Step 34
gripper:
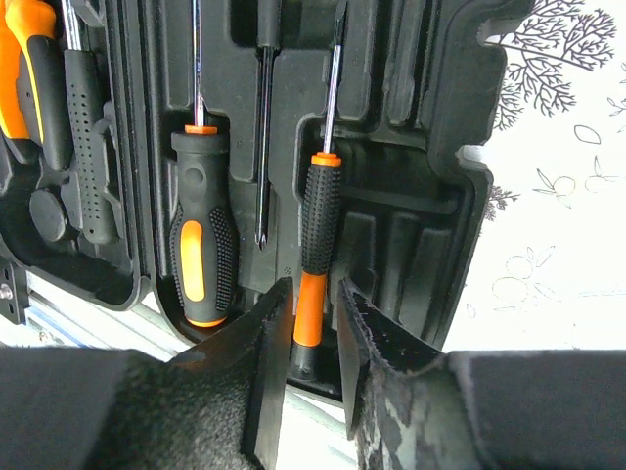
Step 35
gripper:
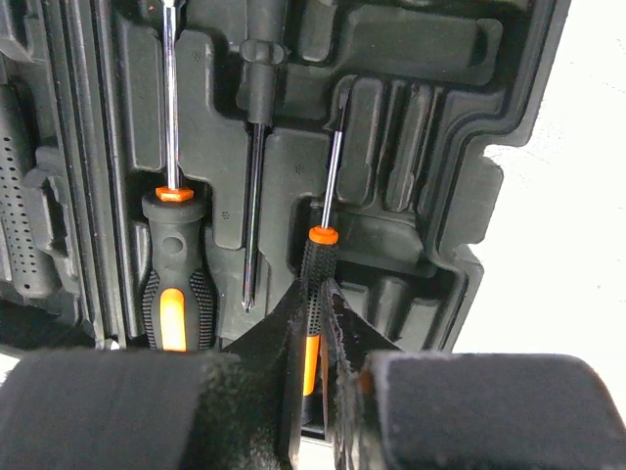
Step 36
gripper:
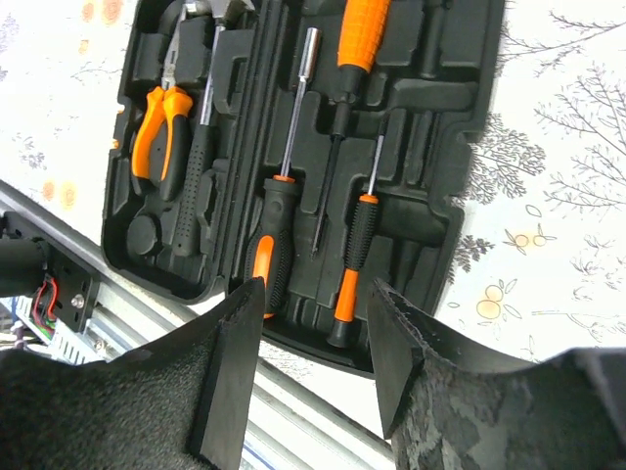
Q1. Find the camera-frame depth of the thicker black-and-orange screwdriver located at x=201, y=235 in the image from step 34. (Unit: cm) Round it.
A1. The thicker black-and-orange screwdriver located at x=201, y=235 in the image from step 34 is at a depth of 17 cm.

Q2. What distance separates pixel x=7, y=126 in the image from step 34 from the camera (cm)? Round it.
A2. Relative to the camera, pixel x=7, y=126 in the image from step 34 sits at a depth of 23 cm.

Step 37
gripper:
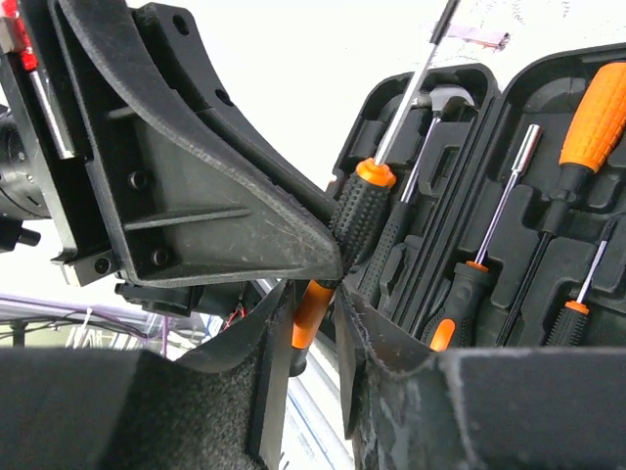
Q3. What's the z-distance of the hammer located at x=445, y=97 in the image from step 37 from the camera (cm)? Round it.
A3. The depth at the hammer located at x=445, y=97 in the image from step 37 is 31 cm.

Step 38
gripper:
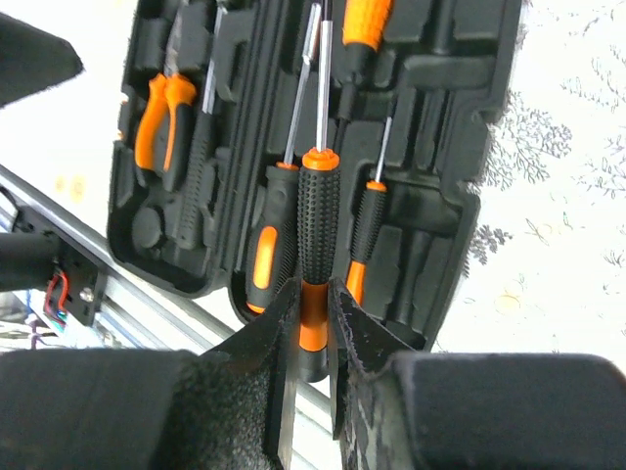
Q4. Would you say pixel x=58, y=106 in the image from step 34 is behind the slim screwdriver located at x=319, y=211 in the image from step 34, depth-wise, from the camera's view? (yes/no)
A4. Yes.

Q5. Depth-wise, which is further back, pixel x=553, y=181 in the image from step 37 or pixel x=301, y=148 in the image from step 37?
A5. Given pixel x=553, y=181 in the image from step 37 and pixel x=301, y=148 in the image from step 37, the farther one from the lens is pixel x=301, y=148 in the image from step 37.

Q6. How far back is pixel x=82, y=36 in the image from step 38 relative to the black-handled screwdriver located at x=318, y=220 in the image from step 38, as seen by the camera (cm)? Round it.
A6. The depth gap between the black-handled screwdriver located at x=318, y=220 in the image from step 38 and the farther pixel x=82, y=36 in the image from step 38 is 29 cm.

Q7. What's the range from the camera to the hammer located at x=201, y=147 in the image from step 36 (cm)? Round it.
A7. From the lens, the hammer located at x=201, y=147 in the image from step 36 is about 29 cm away.

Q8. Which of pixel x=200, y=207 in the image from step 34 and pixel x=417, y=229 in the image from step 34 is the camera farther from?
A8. In terms of distance to the camera, between pixel x=200, y=207 in the image from step 34 and pixel x=417, y=229 in the image from step 34 the larger belongs to pixel x=200, y=207 in the image from step 34.

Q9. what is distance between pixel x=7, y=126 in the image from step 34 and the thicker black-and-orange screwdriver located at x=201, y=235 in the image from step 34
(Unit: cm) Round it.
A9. Going straight from pixel x=7, y=126 in the image from step 34 to the thicker black-and-orange screwdriver located at x=201, y=235 in the image from step 34 covers 16 cm.

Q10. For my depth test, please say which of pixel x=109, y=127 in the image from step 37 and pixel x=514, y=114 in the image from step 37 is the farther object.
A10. Comparing pixel x=109, y=127 in the image from step 37 with pixel x=514, y=114 in the image from step 37, the object at greater depth is pixel x=514, y=114 in the image from step 37.

